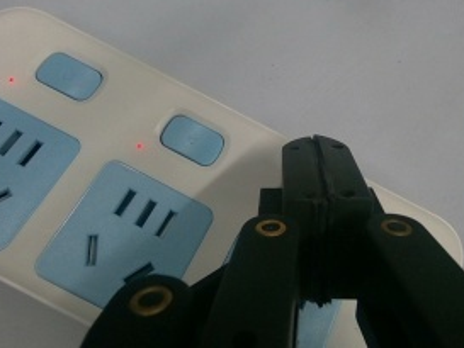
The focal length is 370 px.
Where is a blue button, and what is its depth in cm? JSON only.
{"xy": [65, 73], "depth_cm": 11.0}
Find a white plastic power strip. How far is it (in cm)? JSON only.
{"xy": [118, 111], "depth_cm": 10.9}
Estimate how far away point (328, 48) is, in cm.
16.7
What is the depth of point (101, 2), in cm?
15.4
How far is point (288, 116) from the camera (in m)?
0.150
